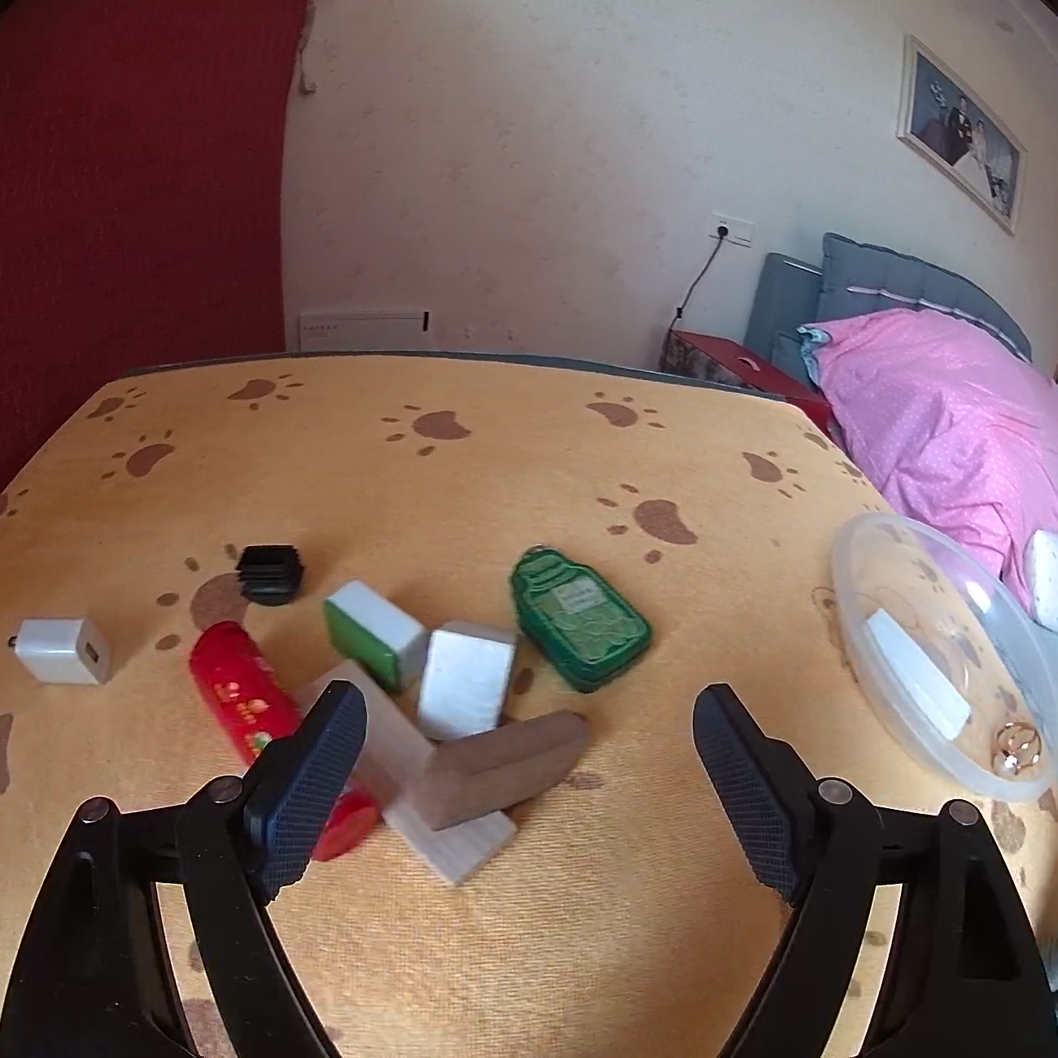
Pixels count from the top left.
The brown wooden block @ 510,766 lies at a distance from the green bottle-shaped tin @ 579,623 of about 0.082 m.
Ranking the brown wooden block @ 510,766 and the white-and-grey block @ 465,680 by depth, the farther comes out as the white-and-grey block.
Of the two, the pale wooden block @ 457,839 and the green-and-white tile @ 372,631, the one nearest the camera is the pale wooden block.
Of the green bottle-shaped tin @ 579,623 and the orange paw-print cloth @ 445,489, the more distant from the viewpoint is the orange paw-print cloth.
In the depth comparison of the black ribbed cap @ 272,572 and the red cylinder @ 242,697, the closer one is the red cylinder.
